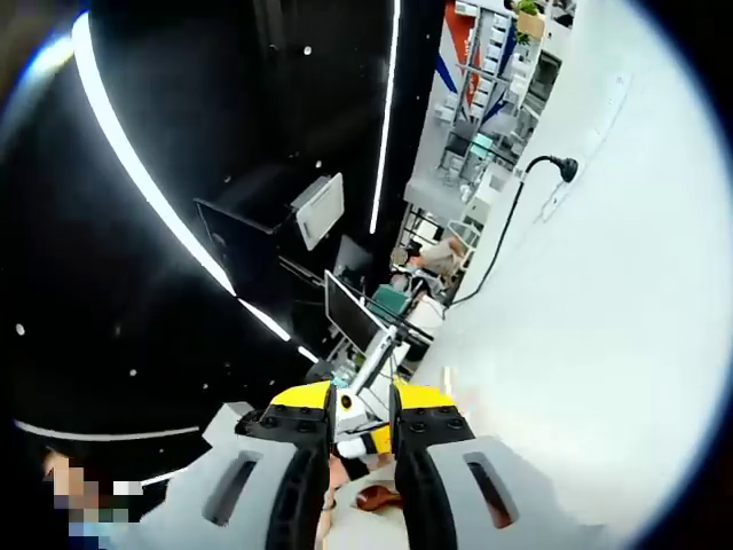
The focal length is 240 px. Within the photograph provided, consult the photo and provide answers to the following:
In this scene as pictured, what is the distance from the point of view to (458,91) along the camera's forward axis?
3.75 metres

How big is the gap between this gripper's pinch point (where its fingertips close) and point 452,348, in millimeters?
337

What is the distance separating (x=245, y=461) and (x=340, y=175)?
12.005 feet

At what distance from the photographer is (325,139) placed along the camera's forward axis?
3.04 metres

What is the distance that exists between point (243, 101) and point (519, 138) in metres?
4.21

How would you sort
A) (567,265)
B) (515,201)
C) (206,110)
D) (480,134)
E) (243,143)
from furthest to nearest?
(480,134) > (243,143) > (206,110) > (515,201) > (567,265)

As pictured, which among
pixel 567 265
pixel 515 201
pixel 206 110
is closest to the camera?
pixel 567 265

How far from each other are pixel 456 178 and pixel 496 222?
5180 mm

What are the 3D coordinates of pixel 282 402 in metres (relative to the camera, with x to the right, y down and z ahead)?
(-0.033, 0.052, 0.083)

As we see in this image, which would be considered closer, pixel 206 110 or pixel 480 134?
pixel 206 110

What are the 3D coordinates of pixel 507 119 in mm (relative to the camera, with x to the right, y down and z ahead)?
(2750, -2941, 3277)

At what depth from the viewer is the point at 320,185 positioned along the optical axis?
3.24 meters

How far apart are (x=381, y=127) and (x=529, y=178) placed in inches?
162.74

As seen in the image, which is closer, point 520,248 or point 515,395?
point 515,395

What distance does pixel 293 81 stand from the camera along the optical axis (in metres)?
2.02

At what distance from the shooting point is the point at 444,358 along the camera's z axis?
1.406ft

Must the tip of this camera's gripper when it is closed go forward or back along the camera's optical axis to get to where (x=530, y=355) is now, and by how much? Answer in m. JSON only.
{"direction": "forward", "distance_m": 0.038}

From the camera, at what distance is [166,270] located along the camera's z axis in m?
2.09

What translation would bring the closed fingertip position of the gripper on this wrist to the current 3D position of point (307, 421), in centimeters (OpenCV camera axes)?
(-3.1, -0.3, -5.4)

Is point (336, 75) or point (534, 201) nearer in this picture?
point (534, 201)

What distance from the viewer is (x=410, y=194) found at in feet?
19.34

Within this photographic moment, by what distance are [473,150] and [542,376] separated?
4.25 metres

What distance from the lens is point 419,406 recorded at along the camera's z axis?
3.26 inches

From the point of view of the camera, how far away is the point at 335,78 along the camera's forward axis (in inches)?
94.02

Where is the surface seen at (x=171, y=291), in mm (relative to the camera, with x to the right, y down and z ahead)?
(-2347, 212, 2260)

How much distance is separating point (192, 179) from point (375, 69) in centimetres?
304.6

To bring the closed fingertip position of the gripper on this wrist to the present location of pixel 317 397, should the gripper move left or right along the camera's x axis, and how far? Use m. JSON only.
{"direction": "left", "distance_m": 0.030}
